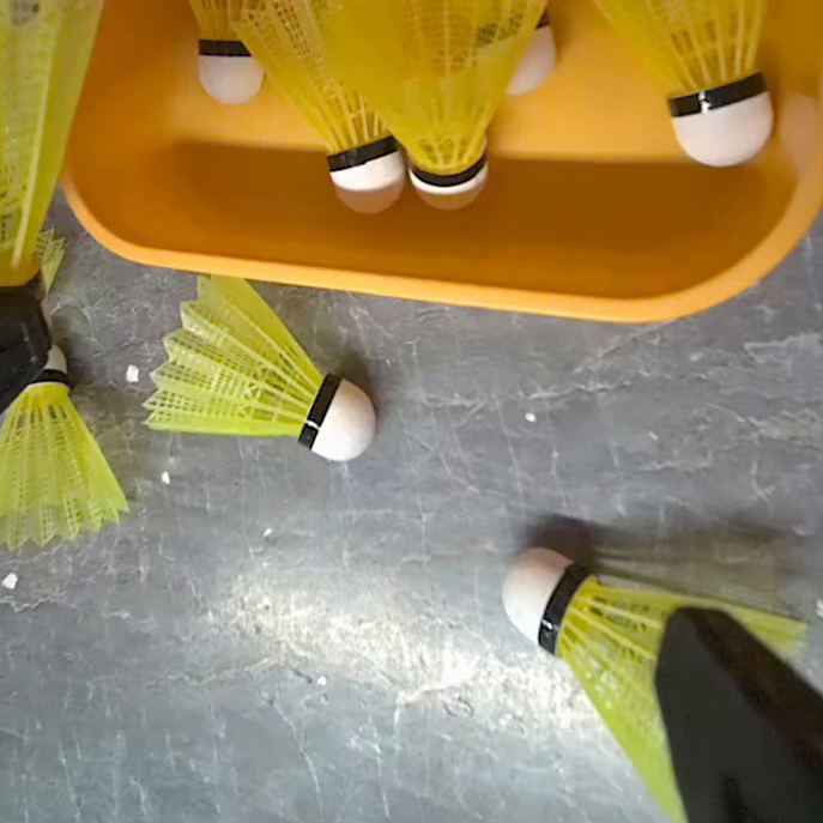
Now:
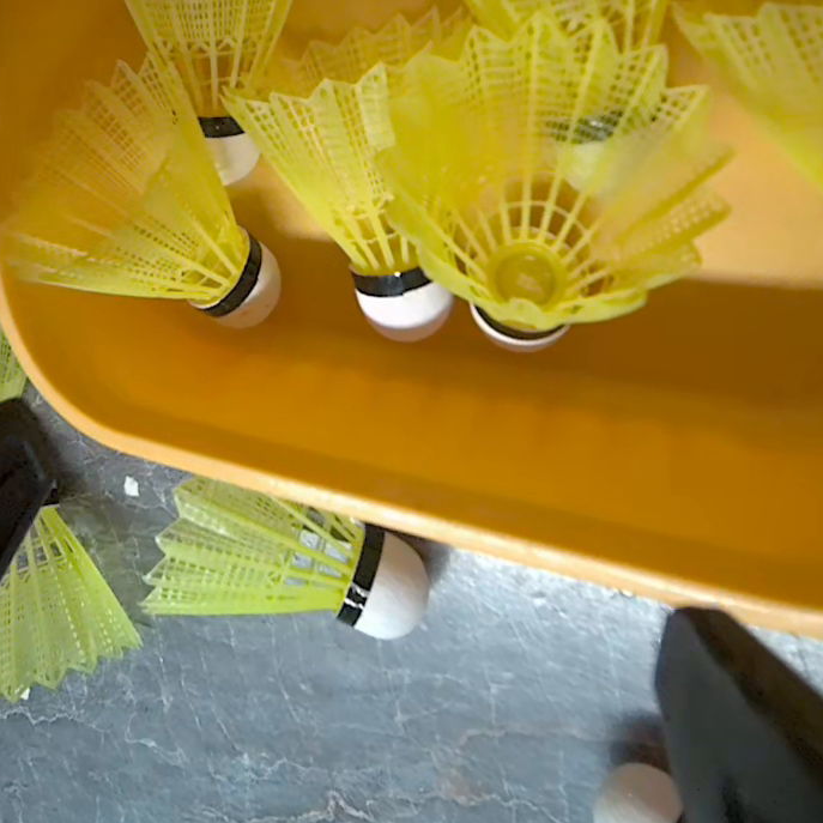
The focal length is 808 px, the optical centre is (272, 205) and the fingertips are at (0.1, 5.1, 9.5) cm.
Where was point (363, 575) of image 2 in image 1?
[318, 411]
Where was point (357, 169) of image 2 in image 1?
[327, 56]
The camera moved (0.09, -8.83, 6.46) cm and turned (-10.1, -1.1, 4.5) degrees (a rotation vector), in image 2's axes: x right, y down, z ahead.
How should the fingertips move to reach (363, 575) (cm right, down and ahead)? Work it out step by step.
In image 1: (318, 411)
Lens distortion: small
Without the rotation = (318, 411) rotated by (10.1, 1.1, -4.5) degrees = (342, 260)
Disparity in y = 260 - 575 = -315 px
Pixels from centre = 260 - 205 = 55 px
Depth = (focal length * move down - pixels from centre * move ahead) / disparity = (808 * (-8.83) - 55 * 6.46) / (-315) = (-7134.64 - 355.3) / (-315) = -7489.94 / (-315) = 23.8 cm
Right of the camera ≈ 2.7 cm
Down from the camera ≈ 10.1 cm
From the fingertips = (right, down, depth) - fingertips = (2.7, 10.1, 23.8) - (0.1, 5.1, 9.5) = (2.6, 5.0, 14.3) cm
Between the fingers? no
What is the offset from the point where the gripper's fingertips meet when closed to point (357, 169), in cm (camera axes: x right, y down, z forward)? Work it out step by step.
In image 1: (327, 56)
Lens distortion: small
Without the rotation = (327, 56) rotated by (10.1, 1.1, -4.5) degrees = (328, -103)
Disparity in y = -103 - 169 = -272 px
Pixels from centre = -103 - 205 = -308 px
Depth = (focal length * move down - pixels from centre * move ahead) / disparity = (808 * (-8.83) - (-308) * 6.46) / (-272) = (-7134.64 - (-1989.68)) / (-272) = -5144.96 / (-272) = 18.9 cm
Right of the camera = (x - centre x) * depth / focal length = (357 - 272) * 18.9 / 808 = 2.0 cm
Down from the camera = (y - centre y) * depth / focal length = (169 - 205) * 18.9 / 808 = -0.8 cm
From the fingertips = (right, down, depth) - fingertips = (2.0, -0.8, 18.9) - (0.1, 5.1, 9.5) = (1.9, -5.9, 9.4) cm
Between the fingers? no
